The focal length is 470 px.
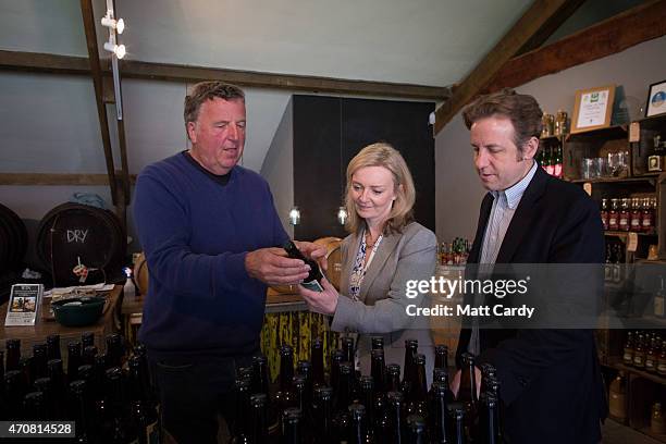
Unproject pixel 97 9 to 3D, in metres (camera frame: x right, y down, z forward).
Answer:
(-1.94, -1.75, 3.87)

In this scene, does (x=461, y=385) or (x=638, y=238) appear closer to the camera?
(x=461, y=385)

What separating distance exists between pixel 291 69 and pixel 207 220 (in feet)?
12.2

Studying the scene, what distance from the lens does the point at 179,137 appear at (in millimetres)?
5637

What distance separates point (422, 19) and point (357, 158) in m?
3.13

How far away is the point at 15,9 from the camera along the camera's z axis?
151 inches

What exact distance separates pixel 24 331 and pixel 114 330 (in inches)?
20.6

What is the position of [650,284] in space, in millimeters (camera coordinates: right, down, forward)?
(2337, 461, 3467)

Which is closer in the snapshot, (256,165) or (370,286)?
(370,286)

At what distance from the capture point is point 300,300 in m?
3.53

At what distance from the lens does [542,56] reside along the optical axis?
469 centimetres

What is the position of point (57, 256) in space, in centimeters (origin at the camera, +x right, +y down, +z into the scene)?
(-263, 33, 448)

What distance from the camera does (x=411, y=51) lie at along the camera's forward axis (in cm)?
497

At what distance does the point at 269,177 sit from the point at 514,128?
16.2 ft

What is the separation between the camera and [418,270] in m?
1.73

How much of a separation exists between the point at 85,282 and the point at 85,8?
2.49 metres

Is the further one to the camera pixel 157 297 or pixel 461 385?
pixel 157 297

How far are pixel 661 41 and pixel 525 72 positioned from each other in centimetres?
147

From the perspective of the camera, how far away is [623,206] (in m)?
3.72

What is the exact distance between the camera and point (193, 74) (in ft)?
15.5

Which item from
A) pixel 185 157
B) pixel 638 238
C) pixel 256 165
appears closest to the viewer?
pixel 185 157

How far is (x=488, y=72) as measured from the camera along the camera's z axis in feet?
16.9

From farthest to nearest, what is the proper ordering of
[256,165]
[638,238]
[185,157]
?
1. [256,165]
2. [638,238]
3. [185,157]
